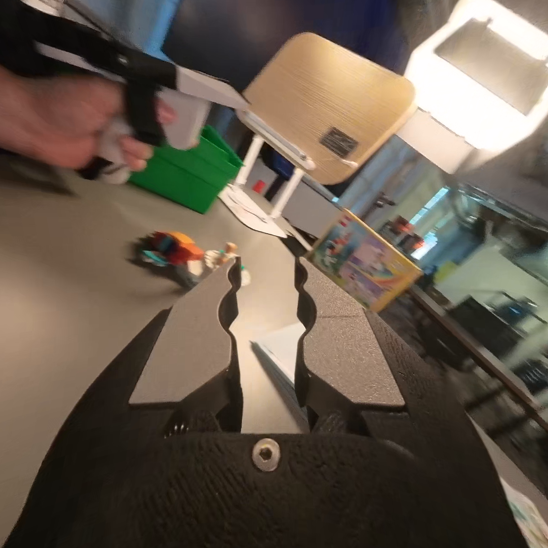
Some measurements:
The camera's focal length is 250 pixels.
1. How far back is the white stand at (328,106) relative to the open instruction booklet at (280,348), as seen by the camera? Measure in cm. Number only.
26
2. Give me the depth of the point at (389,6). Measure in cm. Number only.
143
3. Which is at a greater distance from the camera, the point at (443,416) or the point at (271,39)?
point at (271,39)
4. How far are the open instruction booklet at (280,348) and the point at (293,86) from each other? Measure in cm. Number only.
57
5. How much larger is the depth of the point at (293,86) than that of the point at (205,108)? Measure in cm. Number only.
34
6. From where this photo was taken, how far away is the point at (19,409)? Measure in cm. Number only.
11
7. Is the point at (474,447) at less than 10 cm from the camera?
yes
